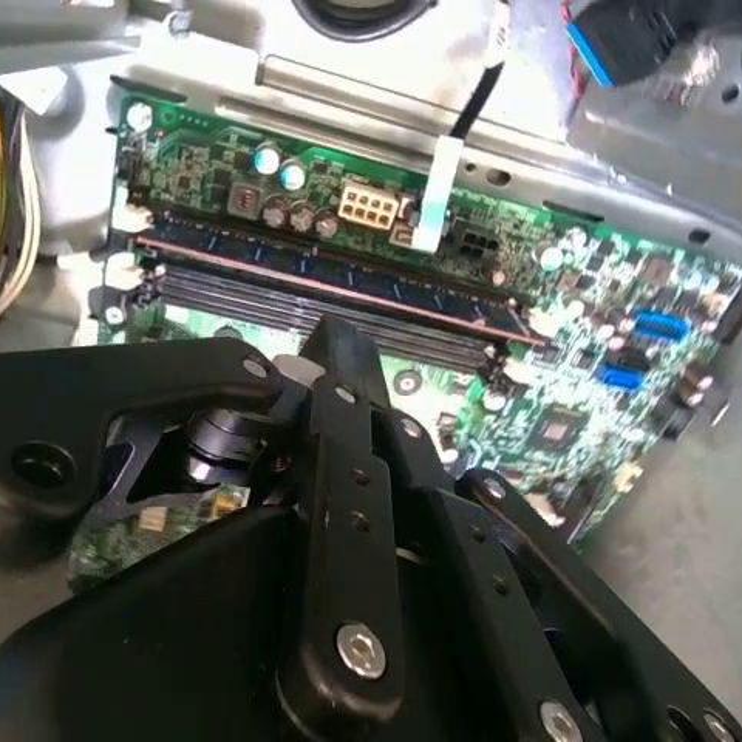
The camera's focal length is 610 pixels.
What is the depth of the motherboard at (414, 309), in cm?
24.0
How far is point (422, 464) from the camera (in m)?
0.11
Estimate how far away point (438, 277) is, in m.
0.22
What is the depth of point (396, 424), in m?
0.12
